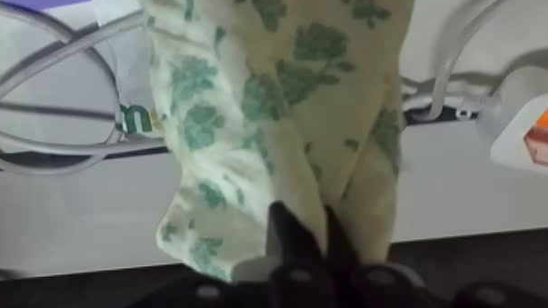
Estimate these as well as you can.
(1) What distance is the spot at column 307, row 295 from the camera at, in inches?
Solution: roughly 4.8in
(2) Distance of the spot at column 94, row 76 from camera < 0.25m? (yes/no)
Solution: no
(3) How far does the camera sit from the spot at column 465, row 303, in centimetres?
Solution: roughly 12.8cm
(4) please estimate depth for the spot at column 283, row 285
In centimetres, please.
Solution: roughly 12.5cm
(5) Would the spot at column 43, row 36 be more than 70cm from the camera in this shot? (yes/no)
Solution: no
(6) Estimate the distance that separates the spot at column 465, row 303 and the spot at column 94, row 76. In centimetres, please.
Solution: roughly 43.6cm
